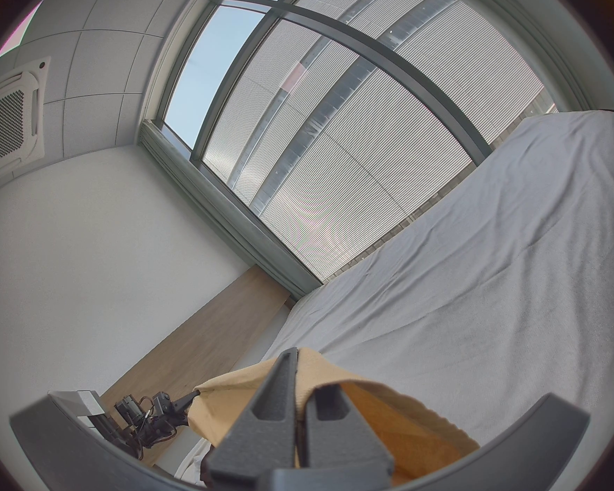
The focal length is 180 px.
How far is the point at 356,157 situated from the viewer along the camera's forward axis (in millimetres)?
1032

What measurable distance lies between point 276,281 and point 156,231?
1.046 m

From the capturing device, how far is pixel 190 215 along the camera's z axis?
4.700 feet

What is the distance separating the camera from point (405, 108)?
0.816 meters

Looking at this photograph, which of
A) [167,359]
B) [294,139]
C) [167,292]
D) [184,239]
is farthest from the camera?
[184,239]

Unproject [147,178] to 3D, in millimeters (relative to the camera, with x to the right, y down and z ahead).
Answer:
(-1525, -673, 1325)

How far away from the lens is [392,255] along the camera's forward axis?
0.796m

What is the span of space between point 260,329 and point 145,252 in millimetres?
975

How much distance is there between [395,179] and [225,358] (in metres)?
1.445

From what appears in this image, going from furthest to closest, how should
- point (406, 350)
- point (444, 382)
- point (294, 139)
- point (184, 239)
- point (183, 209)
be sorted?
point (183, 209) > point (184, 239) > point (294, 139) > point (406, 350) > point (444, 382)

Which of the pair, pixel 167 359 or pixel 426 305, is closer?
pixel 426 305

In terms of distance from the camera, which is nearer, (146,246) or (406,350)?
(406,350)

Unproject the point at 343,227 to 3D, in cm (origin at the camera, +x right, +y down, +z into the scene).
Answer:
(25.0, -12.1, 122.1)

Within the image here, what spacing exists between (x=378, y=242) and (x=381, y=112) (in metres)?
0.797

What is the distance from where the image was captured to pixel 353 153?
1.030m

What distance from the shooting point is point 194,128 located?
4.637 feet

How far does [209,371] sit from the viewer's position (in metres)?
0.770

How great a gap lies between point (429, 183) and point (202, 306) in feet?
5.280

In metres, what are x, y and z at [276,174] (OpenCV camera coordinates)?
(-0.219, -0.520, 1.269)

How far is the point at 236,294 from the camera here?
47.04 inches

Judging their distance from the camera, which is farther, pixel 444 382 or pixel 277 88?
pixel 277 88

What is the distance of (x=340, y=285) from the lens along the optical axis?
1.023 m

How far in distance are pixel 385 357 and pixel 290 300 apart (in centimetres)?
115.9
